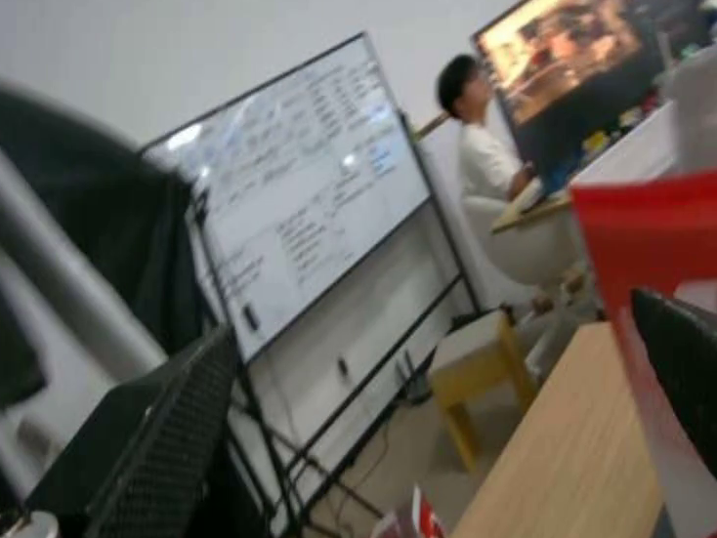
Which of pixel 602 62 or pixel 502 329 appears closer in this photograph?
pixel 602 62

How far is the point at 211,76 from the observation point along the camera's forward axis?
8.354 feet

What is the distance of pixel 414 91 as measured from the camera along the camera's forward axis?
3.189 meters

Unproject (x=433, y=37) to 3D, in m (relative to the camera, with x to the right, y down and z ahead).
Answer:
(0.526, -1.212, 3.311)

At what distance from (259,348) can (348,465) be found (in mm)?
827

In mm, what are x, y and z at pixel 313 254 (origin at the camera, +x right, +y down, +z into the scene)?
(-236, -58, 2561)

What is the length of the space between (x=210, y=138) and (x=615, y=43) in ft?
5.786

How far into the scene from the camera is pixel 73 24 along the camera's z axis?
2.287 meters

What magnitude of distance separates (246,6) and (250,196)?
34.22 inches

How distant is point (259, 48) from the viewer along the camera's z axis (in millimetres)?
2689

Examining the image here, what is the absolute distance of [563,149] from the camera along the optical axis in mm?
1387

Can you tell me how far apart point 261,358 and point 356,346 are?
61.4 cm

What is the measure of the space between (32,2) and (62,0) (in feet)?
0.370

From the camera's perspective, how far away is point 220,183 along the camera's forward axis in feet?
7.637

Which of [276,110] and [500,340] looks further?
[276,110]

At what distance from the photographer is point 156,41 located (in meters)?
2.439

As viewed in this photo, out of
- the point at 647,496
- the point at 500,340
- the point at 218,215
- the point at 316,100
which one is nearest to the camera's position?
the point at 647,496

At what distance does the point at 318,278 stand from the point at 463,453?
1.002m

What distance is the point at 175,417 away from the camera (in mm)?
92

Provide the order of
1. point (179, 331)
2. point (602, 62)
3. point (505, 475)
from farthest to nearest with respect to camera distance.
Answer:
1. point (602, 62)
2. point (179, 331)
3. point (505, 475)

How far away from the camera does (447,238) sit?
3318 millimetres

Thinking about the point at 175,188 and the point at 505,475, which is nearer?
the point at 505,475

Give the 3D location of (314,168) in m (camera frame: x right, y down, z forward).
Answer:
(-0.237, -0.411, 2.633)
